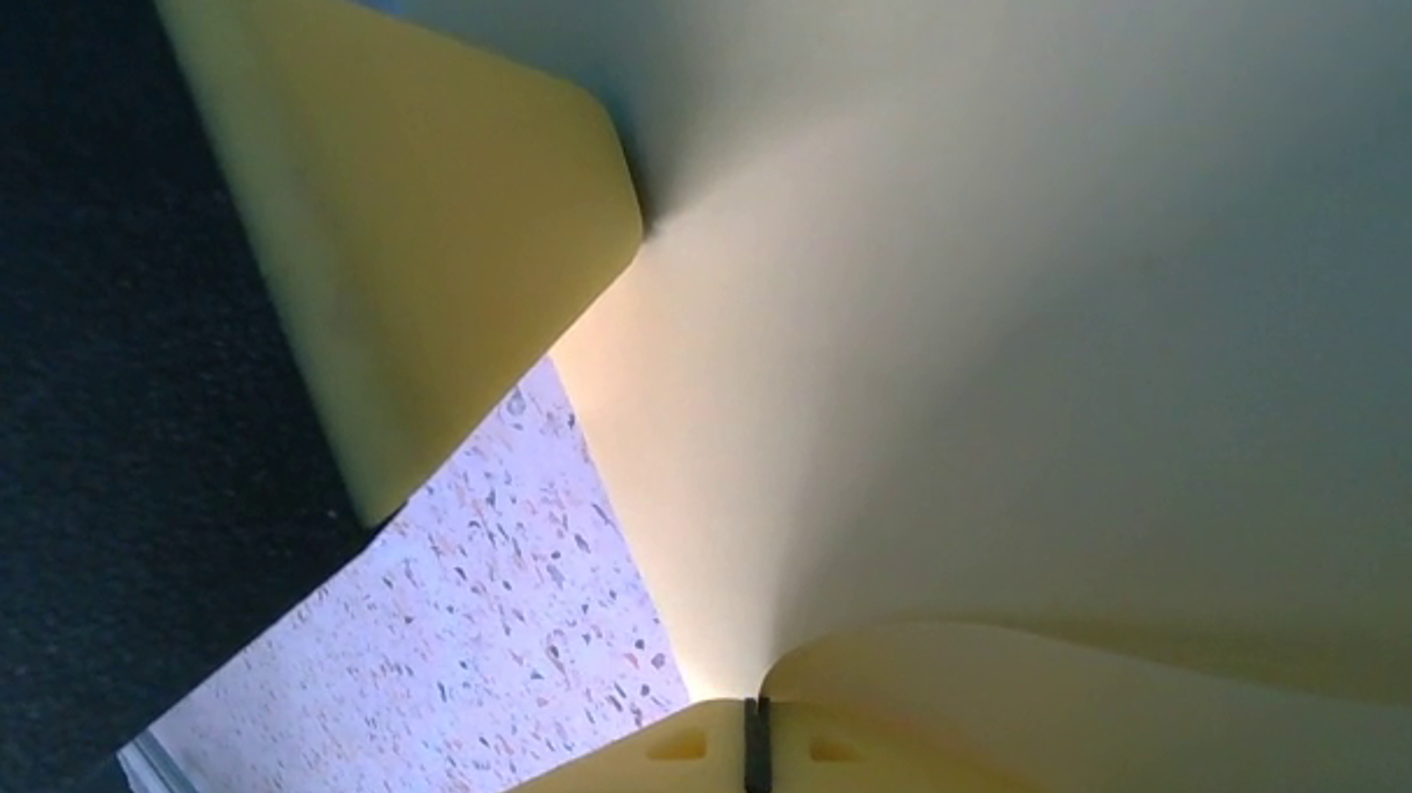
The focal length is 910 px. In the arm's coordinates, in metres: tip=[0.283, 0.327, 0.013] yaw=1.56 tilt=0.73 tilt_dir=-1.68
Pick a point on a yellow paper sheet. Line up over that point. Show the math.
Yellow paper sheet: at (1047, 312)
Where the gripper would land: (796, 723)
Offset right in the picture ≈ 0.022 m
Offset up in the picture ≈ 0.049 m
Picture right, in the arm's axes = (cos(yaw), sin(yaw)) = (cos(1.56), sin(1.56)) = (0.011, 1.000)
Picture up, in the arm's axes = (-sin(yaw), cos(yaw)) = (-1.000, 0.011)
Move = offset right * picture right + offset up * picture up = 0.022 * (0.011, 1.000) + 0.049 * (-1.000, 0.011) = (-0.049, 0.023) m
Target = tip + move = (0.283, 0.327) + (-0.049, 0.023) = (0.234, 0.350) m
Length of the move = sqrt((-0.049)^2 + 0.023^2) = 0.054 m
Already lined up (within 0.02 m)? 0.054 >= 0.02, so no
